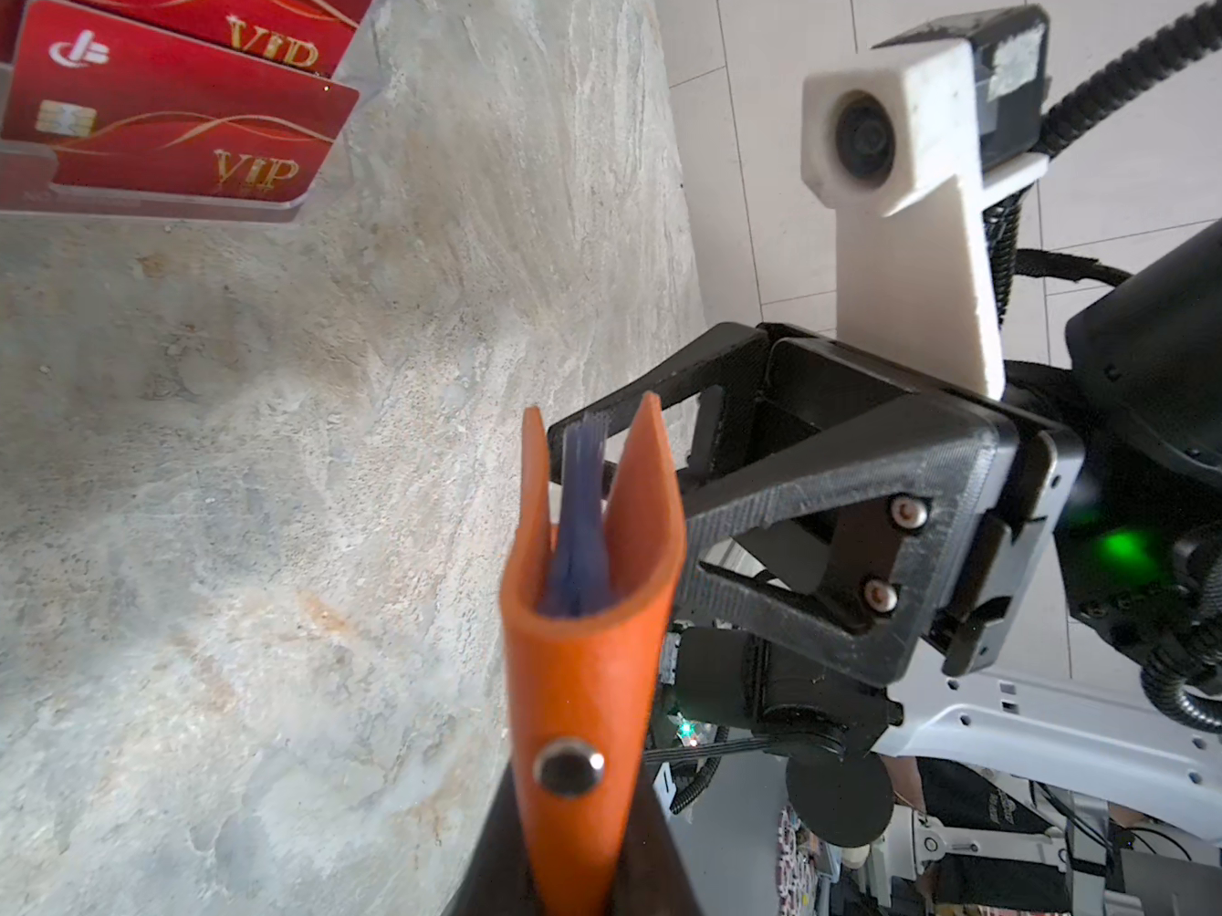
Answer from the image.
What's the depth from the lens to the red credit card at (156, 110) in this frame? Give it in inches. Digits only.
6

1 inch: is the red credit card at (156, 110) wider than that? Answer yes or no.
Yes

